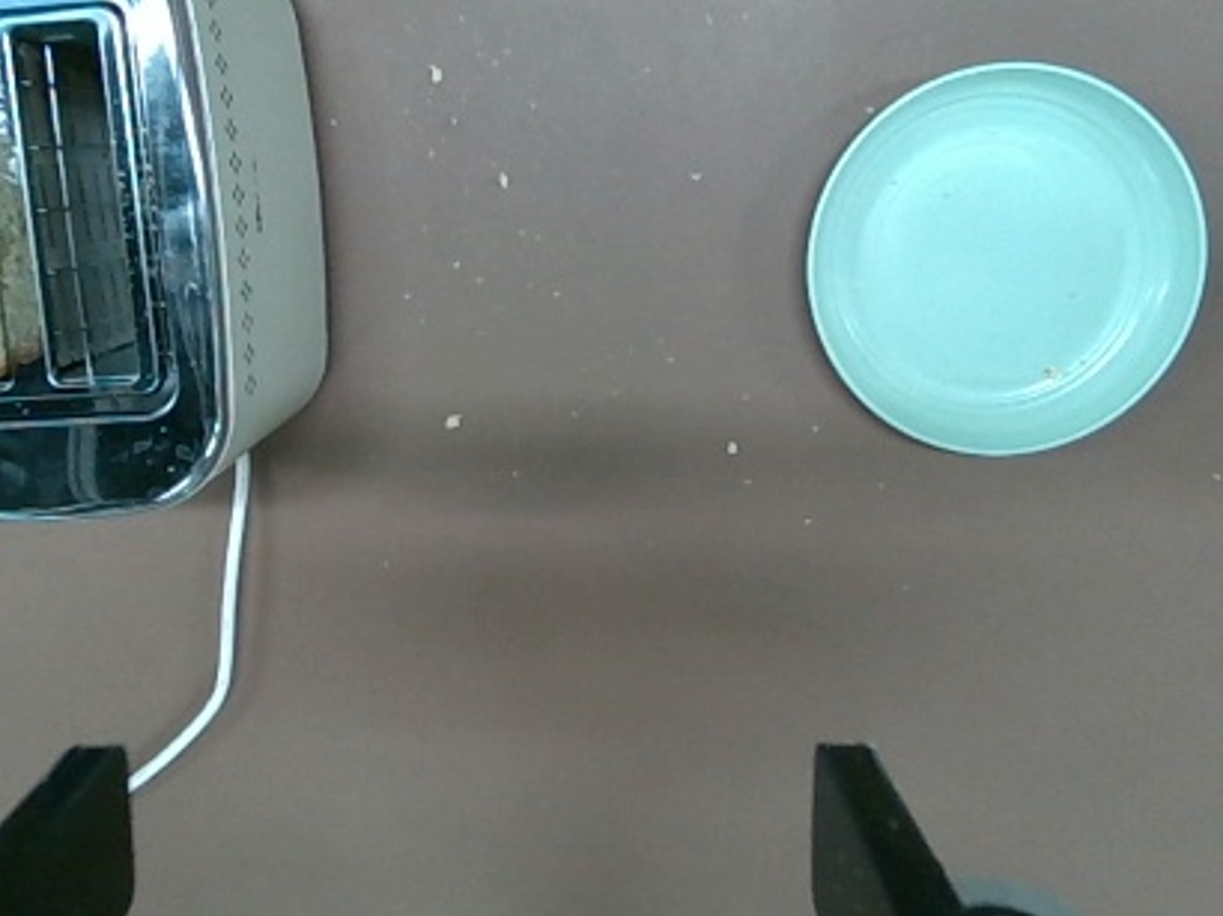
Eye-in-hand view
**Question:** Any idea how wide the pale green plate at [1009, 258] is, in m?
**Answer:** about 0.200 meters

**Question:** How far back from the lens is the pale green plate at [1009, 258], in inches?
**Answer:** about 23.3 inches

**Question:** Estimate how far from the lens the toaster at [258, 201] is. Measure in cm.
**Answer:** about 49.2 centimeters

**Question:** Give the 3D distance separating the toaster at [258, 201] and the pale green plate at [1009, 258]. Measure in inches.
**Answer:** about 14.7 inches

